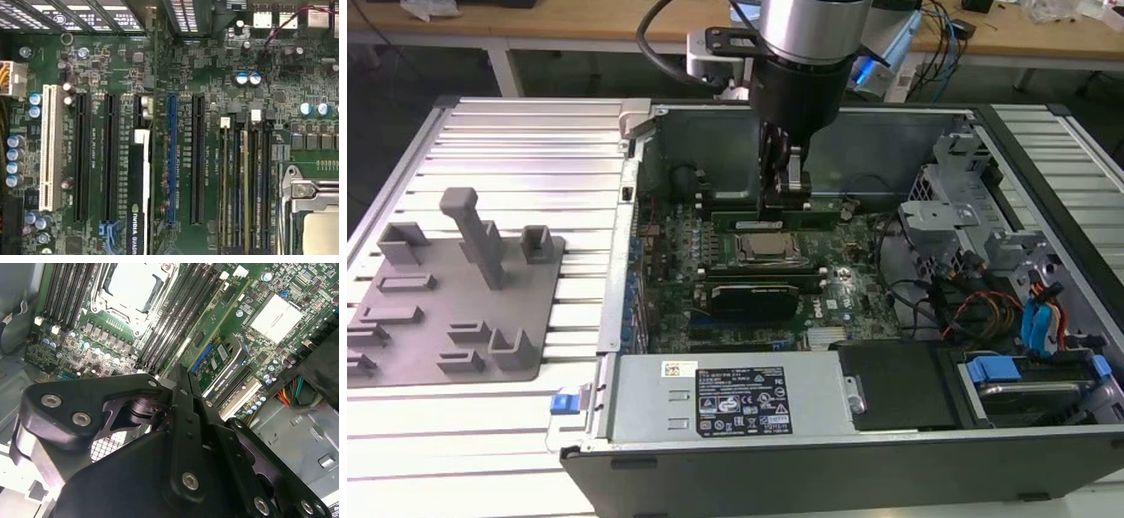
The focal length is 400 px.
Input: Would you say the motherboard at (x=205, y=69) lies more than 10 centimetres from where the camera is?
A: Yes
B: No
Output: A
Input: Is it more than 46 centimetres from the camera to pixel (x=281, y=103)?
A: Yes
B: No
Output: B
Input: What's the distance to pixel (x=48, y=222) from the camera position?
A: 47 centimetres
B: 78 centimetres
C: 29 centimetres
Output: C
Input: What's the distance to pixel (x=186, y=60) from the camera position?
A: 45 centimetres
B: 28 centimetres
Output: B
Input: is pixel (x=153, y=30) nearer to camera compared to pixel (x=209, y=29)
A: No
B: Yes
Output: B
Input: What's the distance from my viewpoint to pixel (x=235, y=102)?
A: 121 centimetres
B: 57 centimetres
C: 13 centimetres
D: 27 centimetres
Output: D
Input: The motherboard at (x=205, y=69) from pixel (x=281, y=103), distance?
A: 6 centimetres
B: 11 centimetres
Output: A
